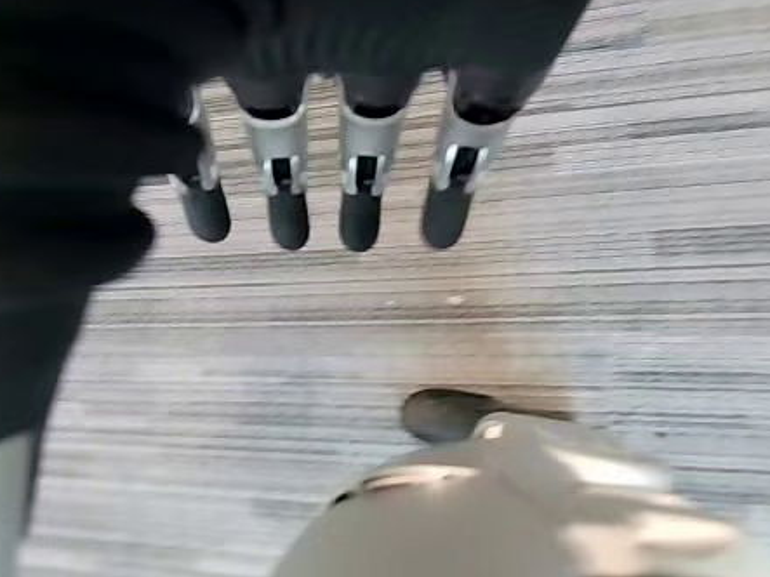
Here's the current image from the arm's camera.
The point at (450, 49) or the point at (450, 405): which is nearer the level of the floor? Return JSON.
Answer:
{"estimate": "point at (450, 405)"}
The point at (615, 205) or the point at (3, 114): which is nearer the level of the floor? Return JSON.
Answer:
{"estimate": "point at (615, 205)"}
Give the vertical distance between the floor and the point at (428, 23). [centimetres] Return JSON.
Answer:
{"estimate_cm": 50.1}
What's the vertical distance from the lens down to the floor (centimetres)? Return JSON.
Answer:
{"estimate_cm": 57.8}
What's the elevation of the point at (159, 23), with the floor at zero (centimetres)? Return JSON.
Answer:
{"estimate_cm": 52.5}
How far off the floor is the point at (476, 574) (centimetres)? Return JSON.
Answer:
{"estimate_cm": 39.4}
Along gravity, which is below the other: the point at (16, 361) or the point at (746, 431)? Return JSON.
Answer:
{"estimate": "point at (746, 431)"}
